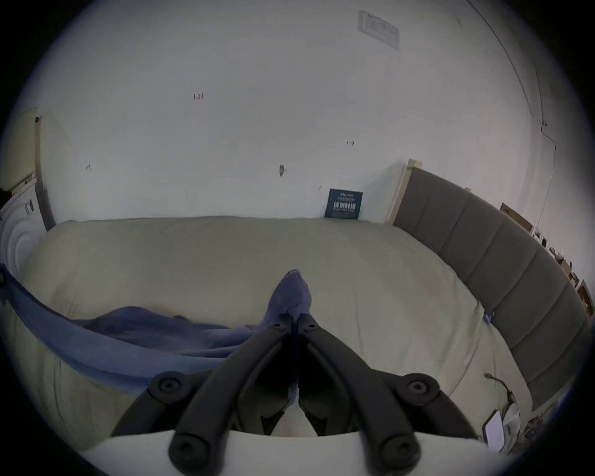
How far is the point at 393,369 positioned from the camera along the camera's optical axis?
0.756 feet

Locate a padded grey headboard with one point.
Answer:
(502,256)

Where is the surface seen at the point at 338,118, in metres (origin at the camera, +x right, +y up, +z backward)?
(0.159, 0.467, -0.576)

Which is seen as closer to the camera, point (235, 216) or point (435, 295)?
point (435, 295)

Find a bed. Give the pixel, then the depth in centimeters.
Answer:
[322,256], 51.2 centimeters

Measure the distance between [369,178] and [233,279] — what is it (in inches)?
27.80

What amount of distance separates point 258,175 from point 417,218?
0.689m

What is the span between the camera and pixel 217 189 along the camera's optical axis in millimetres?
632

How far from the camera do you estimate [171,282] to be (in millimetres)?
336

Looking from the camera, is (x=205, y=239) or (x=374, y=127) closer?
(x=205, y=239)

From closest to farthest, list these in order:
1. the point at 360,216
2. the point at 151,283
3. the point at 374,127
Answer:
the point at 151,283 < the point at 374,127 < the point at 360,216

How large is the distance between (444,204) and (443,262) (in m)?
0.218

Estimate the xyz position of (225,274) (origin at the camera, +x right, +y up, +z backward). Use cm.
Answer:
(-17.3, -8.6, -39.6)

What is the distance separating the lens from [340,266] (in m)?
0.475

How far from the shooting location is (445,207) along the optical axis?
1.671 feet

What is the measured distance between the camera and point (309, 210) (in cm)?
77.7

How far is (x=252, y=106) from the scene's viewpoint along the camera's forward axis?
1.629ft

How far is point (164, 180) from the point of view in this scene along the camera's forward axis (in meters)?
0.549

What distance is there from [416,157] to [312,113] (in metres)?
0.587
